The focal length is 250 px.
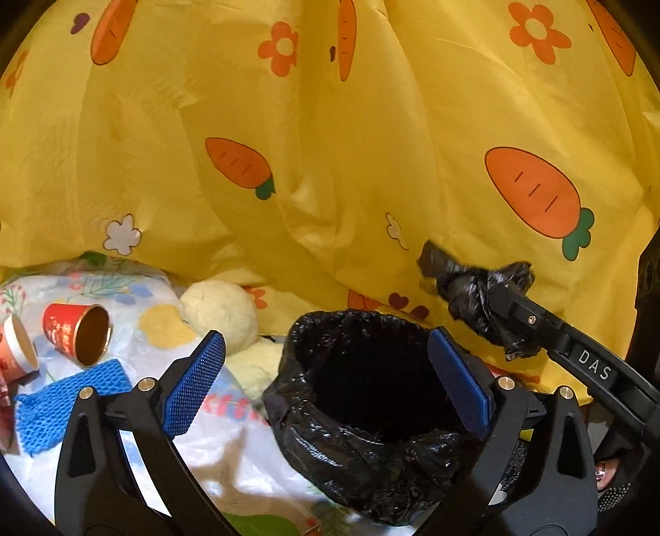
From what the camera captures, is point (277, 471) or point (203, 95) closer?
point (277, 471)

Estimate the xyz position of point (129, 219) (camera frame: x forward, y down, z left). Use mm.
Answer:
(273, -61, 281)

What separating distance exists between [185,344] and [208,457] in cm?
14.8

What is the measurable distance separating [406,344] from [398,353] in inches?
0.74

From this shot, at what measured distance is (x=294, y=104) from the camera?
1.025ft

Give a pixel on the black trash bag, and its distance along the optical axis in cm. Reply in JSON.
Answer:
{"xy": [363, 445], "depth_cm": 13.5}

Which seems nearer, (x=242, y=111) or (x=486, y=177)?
(x=486, y=177)

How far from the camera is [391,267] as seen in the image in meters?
0.418

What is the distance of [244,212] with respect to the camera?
466 millimetres

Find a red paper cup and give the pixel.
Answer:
(78, 334)

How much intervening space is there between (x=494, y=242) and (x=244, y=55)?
1.379ft

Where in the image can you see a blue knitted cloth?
(66, 408)

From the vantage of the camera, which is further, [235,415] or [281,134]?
[281,134]

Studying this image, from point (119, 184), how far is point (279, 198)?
258 mm

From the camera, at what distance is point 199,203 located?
1.343 feet

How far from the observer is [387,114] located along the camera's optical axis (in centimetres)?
25.8

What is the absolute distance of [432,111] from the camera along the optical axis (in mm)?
240

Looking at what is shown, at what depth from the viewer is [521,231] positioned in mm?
225

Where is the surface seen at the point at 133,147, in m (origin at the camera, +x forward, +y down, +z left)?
(0.251, -0.163, 0.274)

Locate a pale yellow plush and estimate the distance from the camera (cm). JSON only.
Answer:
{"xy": [223, 309], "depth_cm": 34.0}

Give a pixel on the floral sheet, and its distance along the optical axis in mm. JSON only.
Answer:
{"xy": [124, 297], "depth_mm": 274}

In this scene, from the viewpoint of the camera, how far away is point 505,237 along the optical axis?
245mm
